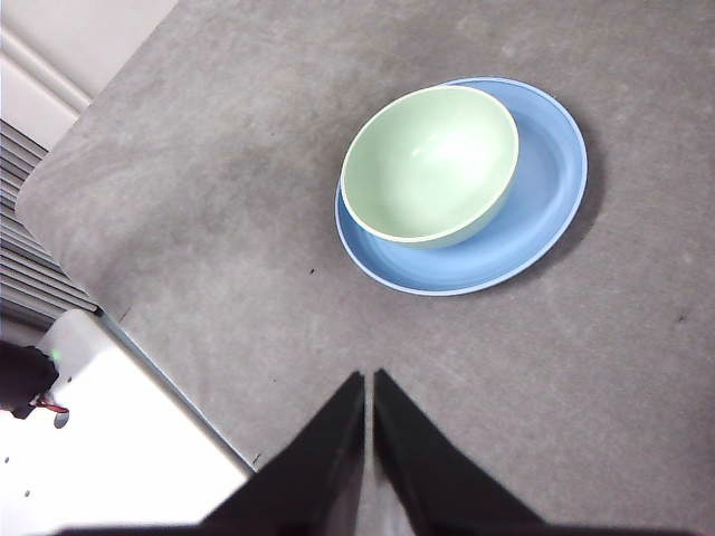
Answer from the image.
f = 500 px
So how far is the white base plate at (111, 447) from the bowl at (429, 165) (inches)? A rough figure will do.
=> ~15 in
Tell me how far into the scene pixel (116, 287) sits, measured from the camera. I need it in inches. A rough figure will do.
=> ~21 in
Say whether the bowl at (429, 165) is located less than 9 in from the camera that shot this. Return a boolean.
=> false
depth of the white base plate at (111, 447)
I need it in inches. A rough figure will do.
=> ~18 in
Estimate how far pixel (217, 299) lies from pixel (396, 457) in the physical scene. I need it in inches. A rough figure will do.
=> ~16 in
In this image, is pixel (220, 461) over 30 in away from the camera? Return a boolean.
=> false
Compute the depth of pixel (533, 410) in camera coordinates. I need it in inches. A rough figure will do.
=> ~13 in
